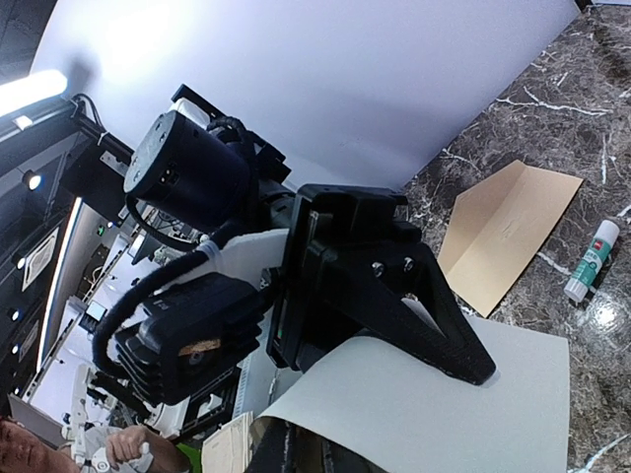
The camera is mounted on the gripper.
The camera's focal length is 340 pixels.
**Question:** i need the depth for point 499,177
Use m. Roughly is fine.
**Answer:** 0.43 m

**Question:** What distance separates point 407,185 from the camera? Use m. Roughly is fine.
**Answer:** 0.69 m

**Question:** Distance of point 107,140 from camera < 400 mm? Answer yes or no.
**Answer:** No

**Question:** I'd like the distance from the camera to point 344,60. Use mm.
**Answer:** 611 mm

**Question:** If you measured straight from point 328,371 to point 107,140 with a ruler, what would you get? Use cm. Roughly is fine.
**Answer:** 82 cm

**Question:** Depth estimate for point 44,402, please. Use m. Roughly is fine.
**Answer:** 2.27 m

